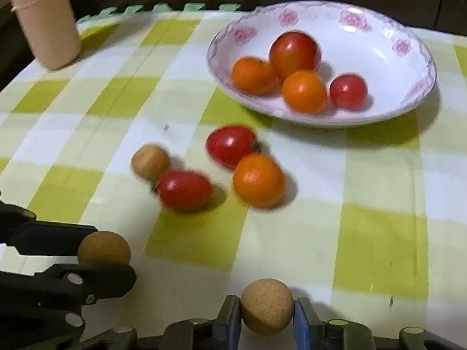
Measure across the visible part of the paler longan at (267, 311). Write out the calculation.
Real size: about 2.4 cm
Edge pixels: (267, 278), (267, 335)
Size in the image = 335 - 278 = 57 px
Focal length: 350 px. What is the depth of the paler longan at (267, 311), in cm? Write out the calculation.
Depth = focal length * real size / size in the image = 350 * 2.4 / 57 = 14.7 cm
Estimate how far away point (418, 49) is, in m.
0.251
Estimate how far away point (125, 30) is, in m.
0.351
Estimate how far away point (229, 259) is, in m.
0.199
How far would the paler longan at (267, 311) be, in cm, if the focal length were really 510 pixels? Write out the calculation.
Depth = focal length * real size / size in the image = 510 * 2.4 / 57 = 21.5 cm
